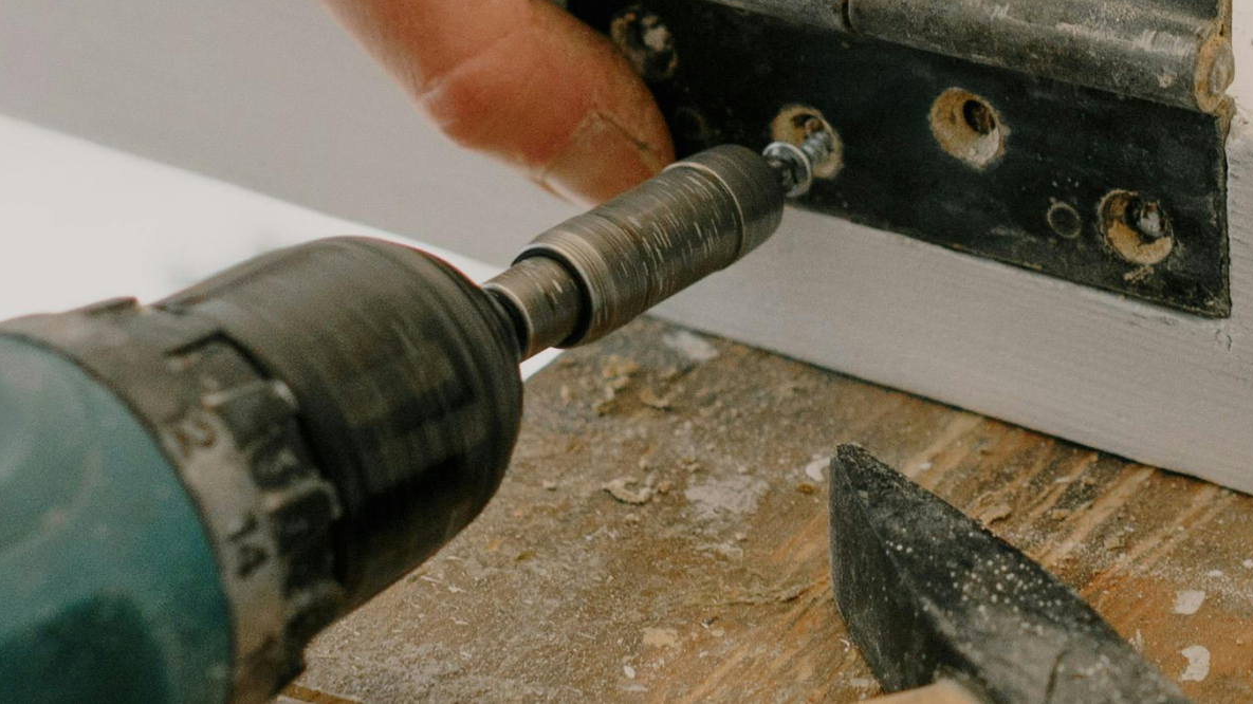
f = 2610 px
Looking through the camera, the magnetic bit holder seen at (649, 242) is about 15.5 in away.
